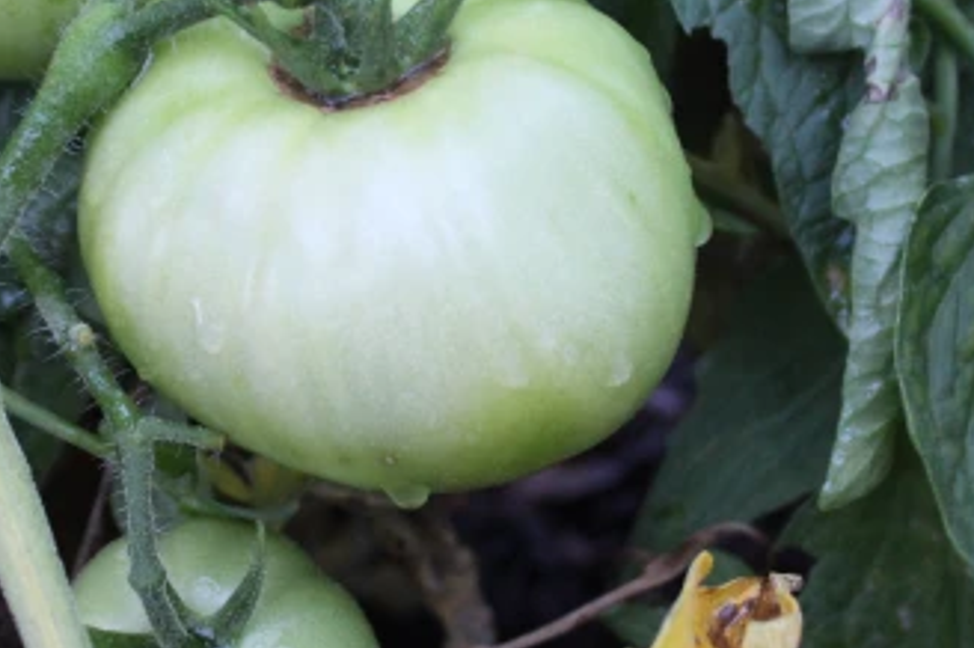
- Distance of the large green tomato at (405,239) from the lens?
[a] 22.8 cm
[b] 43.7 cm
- [b] 43.7 cm
